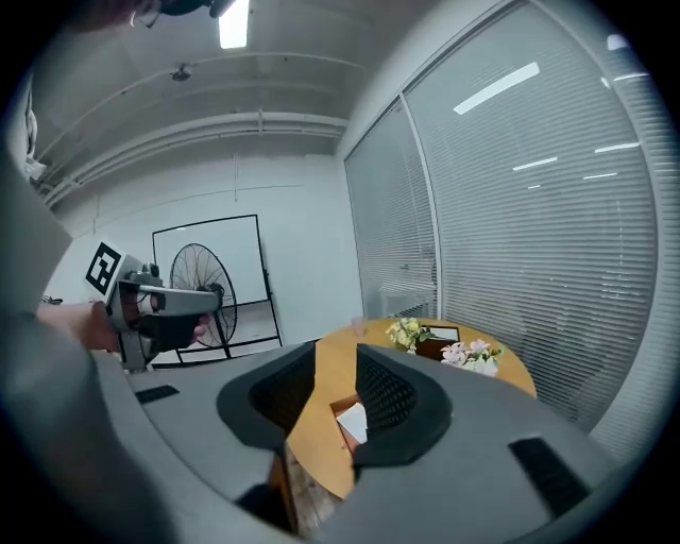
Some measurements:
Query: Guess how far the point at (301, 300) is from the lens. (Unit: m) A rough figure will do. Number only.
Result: 2.0
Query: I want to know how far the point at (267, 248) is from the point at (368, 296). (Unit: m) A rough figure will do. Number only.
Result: 1.4
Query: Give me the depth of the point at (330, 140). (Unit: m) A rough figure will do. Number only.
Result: 2.1
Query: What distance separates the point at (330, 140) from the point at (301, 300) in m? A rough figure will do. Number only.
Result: 2.4
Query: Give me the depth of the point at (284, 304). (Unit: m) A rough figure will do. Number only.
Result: 2.0
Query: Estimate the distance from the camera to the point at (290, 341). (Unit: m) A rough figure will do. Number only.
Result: 2.0
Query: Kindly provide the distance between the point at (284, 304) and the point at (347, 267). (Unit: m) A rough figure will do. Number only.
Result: 1.0
